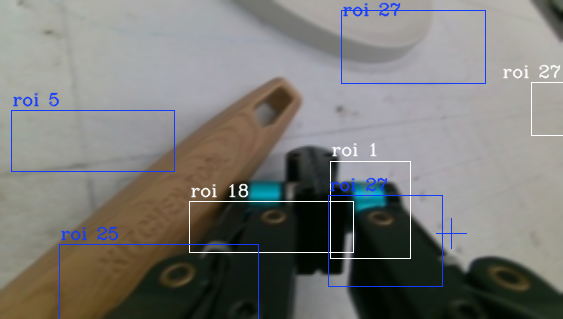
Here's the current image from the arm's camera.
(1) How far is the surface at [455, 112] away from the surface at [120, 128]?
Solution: approximately 0.196 m
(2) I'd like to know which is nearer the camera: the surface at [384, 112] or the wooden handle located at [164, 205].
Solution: the wooden handle located at [164, 205]
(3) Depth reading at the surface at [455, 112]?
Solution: approximately 0.191 m
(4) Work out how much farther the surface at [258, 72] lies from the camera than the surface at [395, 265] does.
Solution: approximately 0.074 m
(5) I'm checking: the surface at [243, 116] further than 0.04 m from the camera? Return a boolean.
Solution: true
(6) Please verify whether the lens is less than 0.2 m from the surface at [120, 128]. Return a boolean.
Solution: true
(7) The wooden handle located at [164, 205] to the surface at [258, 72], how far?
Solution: approximately 0.079 m
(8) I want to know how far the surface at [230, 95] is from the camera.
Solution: approximately 0.115 m
